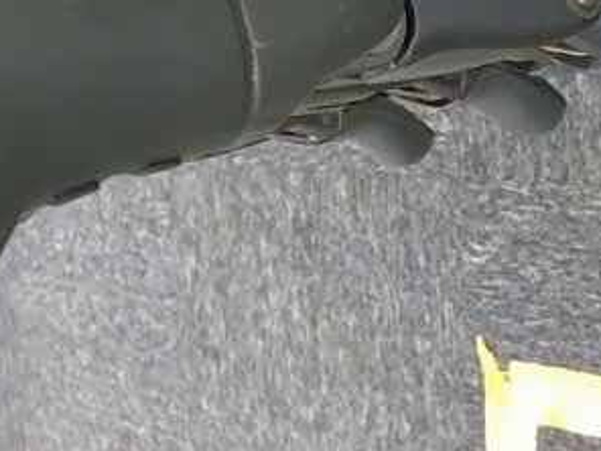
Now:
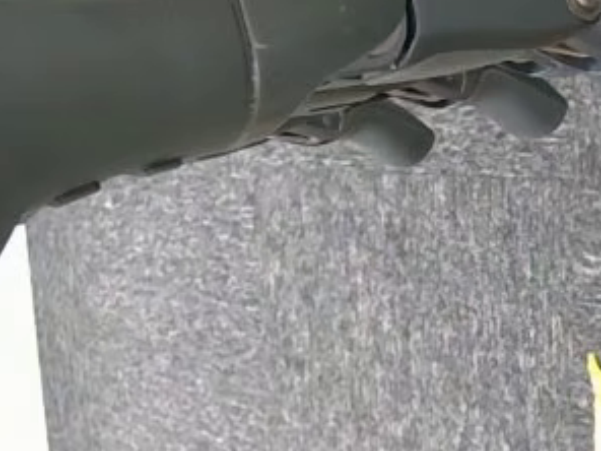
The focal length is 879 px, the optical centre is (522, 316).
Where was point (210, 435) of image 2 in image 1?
[132, 426]
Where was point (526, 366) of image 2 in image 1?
[423, 349]
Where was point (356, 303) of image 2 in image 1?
[267, 294]
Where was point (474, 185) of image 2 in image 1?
[372, 182]
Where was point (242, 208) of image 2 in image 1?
[158, 205]
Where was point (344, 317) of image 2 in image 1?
[256, 308]
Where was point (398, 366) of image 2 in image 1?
[308, 353]
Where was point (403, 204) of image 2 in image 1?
[308, 200]
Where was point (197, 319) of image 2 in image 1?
[118, 314]
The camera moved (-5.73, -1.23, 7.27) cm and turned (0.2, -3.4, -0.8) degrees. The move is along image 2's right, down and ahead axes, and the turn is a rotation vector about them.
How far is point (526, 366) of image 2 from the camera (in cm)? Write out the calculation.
Match in image 1: (423, 349)
Lens distortion: small
Corrected for the turn = (423, 349) rotated by (-0.2, 3.4, 0.8) degrees = (475, 351)
Parallax in x = 475 - 526 = -51 px
Pixels from centre = 475 - 522 = -47 px
Depth = (focal length × move right - pixels from centre × move ahead) / parallax = (879 × (-5.73) - (-47) × 7.27) / (-51) = (-5036.67 - (-341.69)) / (-51) = -4694.98 / (-51) = 92.1 cm
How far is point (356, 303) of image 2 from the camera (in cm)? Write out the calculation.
Match in image 1: (267, 294)
Lens distortion: small
Corrected for the turn = (267, 294) rotated by (-0.2, 3.4, 0.8) degrees = (323, 294)
Parallax in x = 323 - 356 = -33 px
Pixels from centre = 323 - 522 = -199 px
Depth = (focal length × move right - pixels from centre × move ahead) / parallax = (879 × (-5.73) - (-199) × 7.27) / (-33) = (-5036.67 - (-1446.73)) / (-33) = -3589.94 / (-33) = 108.8 cm
